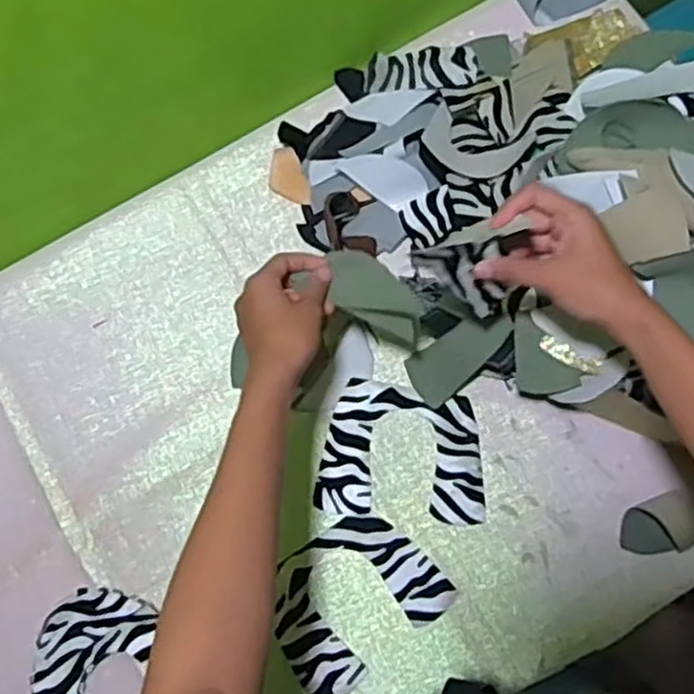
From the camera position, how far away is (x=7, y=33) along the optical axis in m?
0.55

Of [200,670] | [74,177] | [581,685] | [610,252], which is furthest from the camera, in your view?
[74,177]

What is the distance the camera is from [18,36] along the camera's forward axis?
0.56m

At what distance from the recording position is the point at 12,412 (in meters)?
0.73

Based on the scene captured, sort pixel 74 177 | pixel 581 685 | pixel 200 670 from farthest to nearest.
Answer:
pixel 74 177 → pixel 581 685 → pixel 200 670

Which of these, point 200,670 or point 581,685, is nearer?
point 200,670

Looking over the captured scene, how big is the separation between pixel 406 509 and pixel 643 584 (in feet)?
0.72

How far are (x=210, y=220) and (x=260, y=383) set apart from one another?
0.33 m

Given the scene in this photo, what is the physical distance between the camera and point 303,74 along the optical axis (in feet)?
2.50

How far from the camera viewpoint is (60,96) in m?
0.63

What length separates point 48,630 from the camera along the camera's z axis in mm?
662

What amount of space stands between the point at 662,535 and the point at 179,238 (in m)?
0.54

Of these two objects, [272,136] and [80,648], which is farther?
[272,136]

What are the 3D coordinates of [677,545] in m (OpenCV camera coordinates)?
(0.293, 0.176, 0.656)

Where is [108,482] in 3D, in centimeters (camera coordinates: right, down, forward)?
(-22.3, 12.7, 70.1)

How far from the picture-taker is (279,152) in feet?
2.56

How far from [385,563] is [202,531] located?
0.903ft

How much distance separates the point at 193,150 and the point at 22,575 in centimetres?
43.7

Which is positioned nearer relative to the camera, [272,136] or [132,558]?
[132,558]

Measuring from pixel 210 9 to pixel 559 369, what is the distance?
0.42m

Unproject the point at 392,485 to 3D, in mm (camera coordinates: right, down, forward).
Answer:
(43, 129, 693)

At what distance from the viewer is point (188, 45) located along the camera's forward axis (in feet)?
2.13

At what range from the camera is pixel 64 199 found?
737mm
